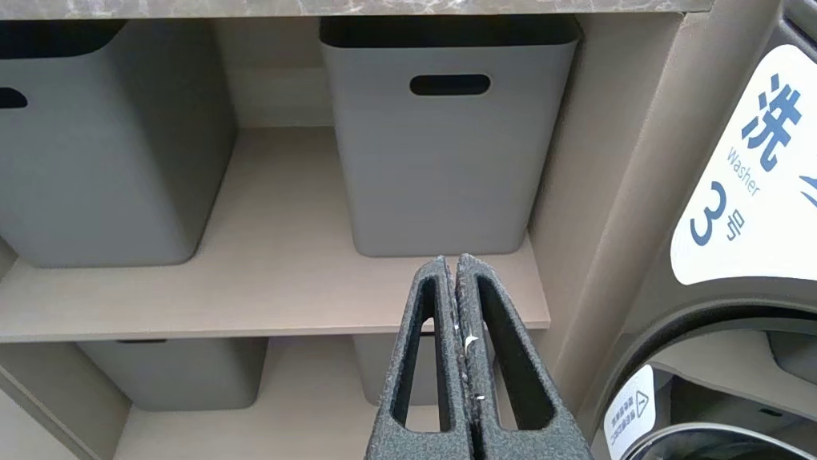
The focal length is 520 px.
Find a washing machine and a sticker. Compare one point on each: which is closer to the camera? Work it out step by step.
Washing machine: pixel (770, 341), depth ≈ 27.4 cm
Sticker: pixel (802, 211), depth ≈ 23.4 cm
Compare the depths: 23.4 < 27.4
Closer to the camera: sticker
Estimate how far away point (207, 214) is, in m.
0.745
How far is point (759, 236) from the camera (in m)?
0.259
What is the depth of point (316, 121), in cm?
90.7
